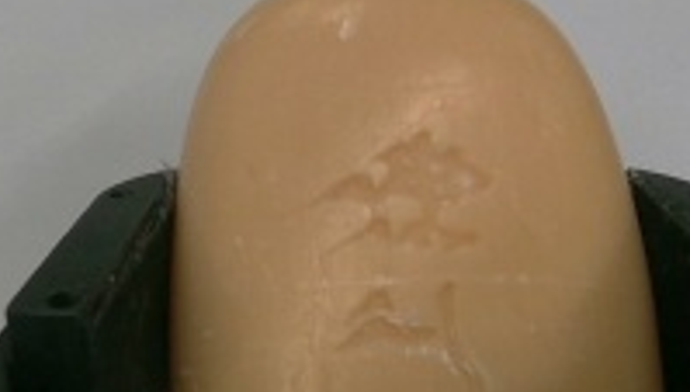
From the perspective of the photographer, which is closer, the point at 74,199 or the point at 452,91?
the point at 452,91

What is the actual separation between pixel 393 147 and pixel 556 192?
0.02 m

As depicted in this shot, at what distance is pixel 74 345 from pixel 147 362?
0.59 inches

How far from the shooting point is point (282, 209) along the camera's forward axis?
80 millimetres

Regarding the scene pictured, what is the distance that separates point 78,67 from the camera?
19.4 centimetres

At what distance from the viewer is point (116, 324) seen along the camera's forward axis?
7.1 centimetres

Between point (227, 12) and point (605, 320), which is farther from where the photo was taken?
point (227, 12)

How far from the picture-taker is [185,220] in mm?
87

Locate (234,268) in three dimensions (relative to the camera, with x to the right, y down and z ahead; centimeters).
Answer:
(-1.2, 0.8, 8.0)

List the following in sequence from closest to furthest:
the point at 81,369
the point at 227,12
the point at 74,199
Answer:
1. the point at 81,369
2. the point at 74,199
3. the point at 227,12

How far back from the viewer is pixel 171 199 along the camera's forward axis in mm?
91

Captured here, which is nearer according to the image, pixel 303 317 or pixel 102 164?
pixel 303 317

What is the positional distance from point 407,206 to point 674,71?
145 millimetres

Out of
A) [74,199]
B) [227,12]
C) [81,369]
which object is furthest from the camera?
[227,12]

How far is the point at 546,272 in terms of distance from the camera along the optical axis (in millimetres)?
79

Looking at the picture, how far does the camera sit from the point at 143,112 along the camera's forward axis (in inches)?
7.43

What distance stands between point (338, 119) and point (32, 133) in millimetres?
129

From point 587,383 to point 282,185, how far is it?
0.123ft

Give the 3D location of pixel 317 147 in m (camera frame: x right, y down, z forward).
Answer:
(-0.003, -0.005, 0.082)

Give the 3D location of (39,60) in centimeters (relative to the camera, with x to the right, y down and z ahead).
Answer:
(-8.0, -3.6, 19.5)

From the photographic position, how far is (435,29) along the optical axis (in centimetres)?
8.8

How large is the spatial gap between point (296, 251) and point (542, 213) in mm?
26

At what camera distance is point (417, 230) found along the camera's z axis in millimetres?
79
